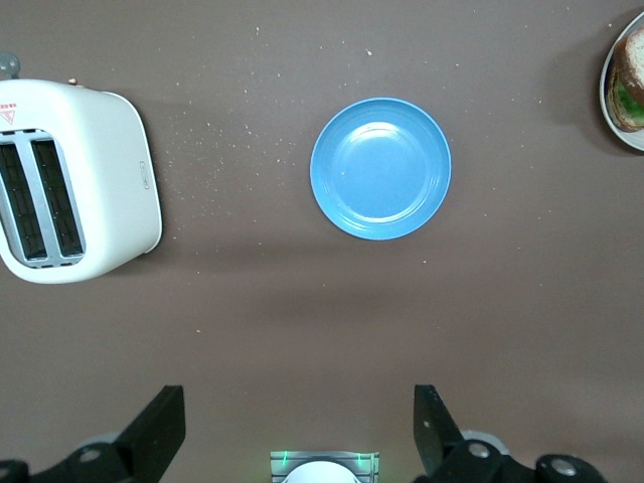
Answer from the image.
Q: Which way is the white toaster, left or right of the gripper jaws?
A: Left.
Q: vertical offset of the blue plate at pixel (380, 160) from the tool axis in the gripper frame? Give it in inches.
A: Up by 5.9 inches.
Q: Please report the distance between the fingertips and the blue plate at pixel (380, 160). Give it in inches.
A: Approximately 17.6 inches.
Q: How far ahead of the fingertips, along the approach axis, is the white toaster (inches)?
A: Approximately 10.3 inches.
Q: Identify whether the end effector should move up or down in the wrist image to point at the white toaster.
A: Up.
